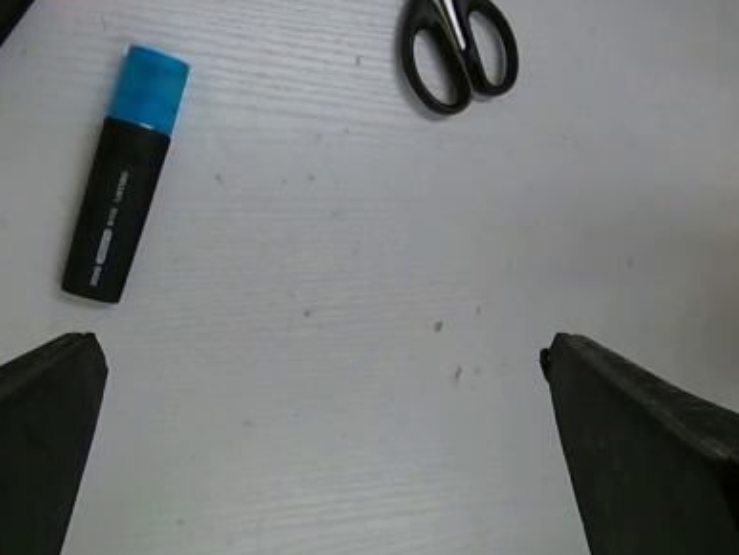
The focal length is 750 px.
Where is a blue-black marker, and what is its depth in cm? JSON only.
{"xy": [138, 131], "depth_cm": 30.1}
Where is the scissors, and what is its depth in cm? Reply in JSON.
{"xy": [445, 6], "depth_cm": 36.7}
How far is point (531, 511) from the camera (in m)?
0.402
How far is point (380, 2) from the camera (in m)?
0.360
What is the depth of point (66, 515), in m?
0.133
